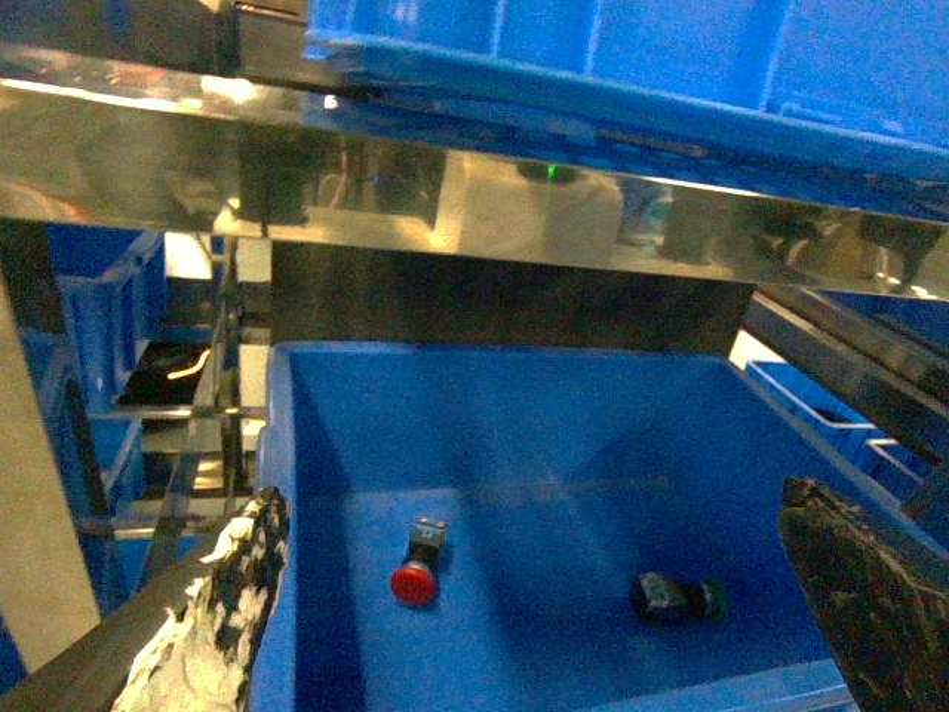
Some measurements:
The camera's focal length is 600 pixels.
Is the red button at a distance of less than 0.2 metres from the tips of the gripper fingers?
Nope
